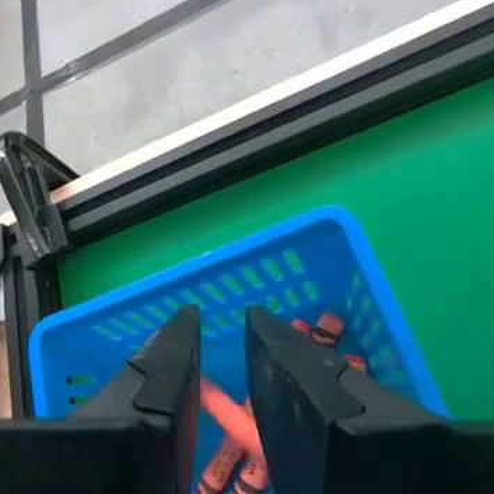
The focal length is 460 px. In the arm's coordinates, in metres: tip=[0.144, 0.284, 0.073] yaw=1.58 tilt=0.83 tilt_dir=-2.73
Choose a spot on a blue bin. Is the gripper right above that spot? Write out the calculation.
Blue bin: at (290, 272)
Where the gripper would land: (286, 366)
Offset right in the image ~ 0.011 m
Offset up in the image ~ 0.024 m
Image right, in the arm's axes = (cos(yaw), sin(yaw)) = (cos(1.58), sin(1.58)) = (-0.009, 1.000)
Image up, in the arm's axes = (-sin(yaw), cos(yaw)) = (-1.000, -0.009)
Move = offset right * image right + offset up * image up = 0.011 * (-0.009, 1.000) + 0.024 * (-1.000, -0.009) = (-0.024, 0.011) m
Goal = tip + move = (0.144, 0.284) + (-0.024, 0.011) = (0.120, 0.295) m
Distance to move = sqrt((-0.024)**2 + 0.011**2) = 0.026 m
Lined up (within 0.02 m)? 0.026 >= 0.02, so no
